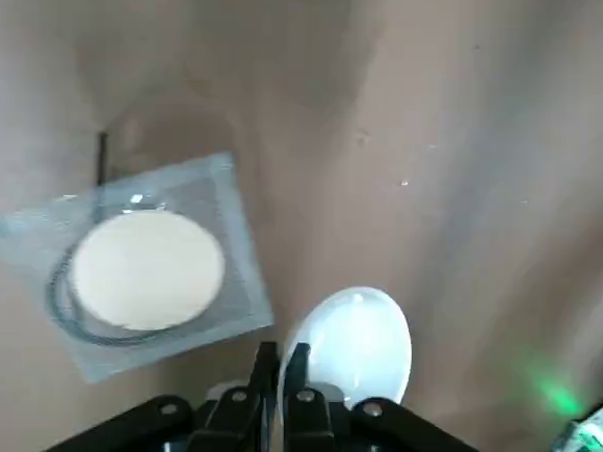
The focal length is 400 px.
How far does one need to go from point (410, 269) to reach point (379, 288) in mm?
44

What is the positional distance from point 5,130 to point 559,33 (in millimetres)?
504

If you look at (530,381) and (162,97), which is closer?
(162,97)

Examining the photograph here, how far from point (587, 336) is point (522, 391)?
15.6 centimetres

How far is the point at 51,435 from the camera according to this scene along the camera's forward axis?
433 mm

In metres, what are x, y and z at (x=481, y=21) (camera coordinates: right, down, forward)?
(0.167, -0.189, 0.371)

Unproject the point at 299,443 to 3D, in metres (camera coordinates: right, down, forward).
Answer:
(0.000, 0.044, 0.081)

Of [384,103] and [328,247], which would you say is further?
[328,247]

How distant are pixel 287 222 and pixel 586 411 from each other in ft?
3.041

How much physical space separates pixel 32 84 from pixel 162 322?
198 mm

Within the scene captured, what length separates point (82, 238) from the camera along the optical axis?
0.217 metres

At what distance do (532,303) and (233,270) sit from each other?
555 millimetres

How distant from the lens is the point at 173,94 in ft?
1.039

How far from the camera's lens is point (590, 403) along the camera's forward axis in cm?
87.5

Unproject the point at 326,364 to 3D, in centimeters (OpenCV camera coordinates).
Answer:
(1.0, 5.5, 16.0)

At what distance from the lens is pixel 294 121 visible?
358 millimetres

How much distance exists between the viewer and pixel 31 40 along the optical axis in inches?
10.77

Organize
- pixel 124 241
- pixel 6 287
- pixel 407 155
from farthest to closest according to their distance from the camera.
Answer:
pixel 407 155 > pixel 6 287 > pixel 124 241

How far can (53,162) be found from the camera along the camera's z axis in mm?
312

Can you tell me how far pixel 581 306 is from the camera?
2.191ft

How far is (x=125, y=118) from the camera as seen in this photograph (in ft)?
1.030

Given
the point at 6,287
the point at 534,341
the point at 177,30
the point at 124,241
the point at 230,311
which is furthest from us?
the point at 534,341

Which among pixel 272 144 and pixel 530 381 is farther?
pixel 530 381
